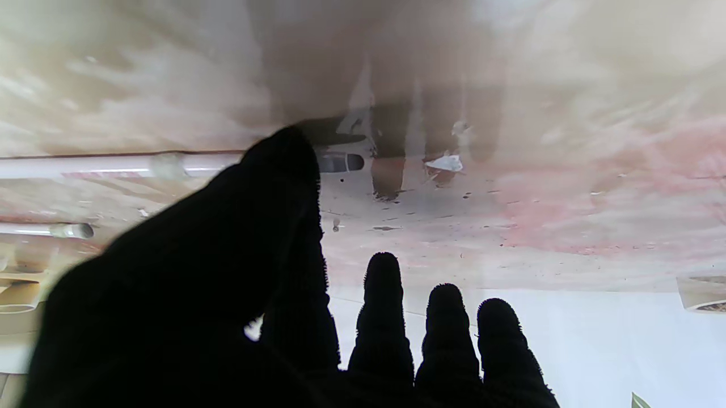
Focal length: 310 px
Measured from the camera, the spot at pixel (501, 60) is 0.070 m away.
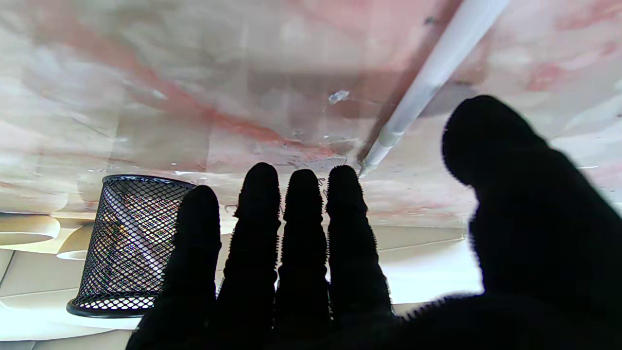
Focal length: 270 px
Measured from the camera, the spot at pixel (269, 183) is 0.120 m away.
